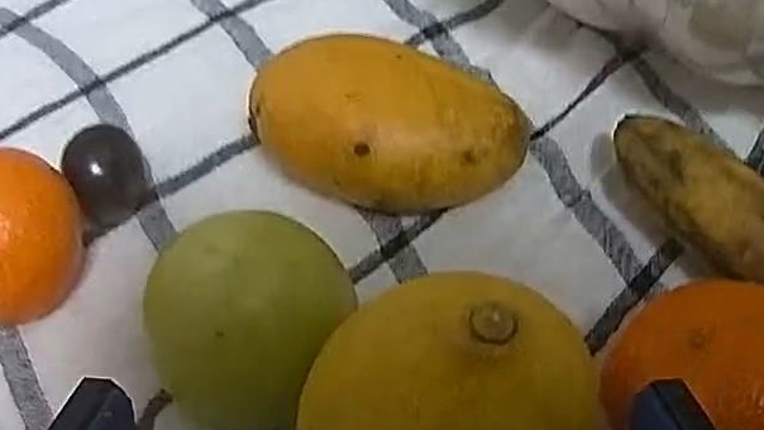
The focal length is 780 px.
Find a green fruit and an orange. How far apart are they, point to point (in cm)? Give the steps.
Green fruit: at (248, 319), depth ≈ 15.4 cm
Orange: at (720, 369), depth ≈ 14.0 cm
Offset across the image ≈ 9.4 cm
Depth offset = 15.4 − 14.0 = 1.4 cm
Straight-line distance = √(offset across the image² + depth offset²) = √(9.4² + 1.4²) = 9.5 cm
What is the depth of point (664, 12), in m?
0.197
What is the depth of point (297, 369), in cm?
15.6
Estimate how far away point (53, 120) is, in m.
0.249
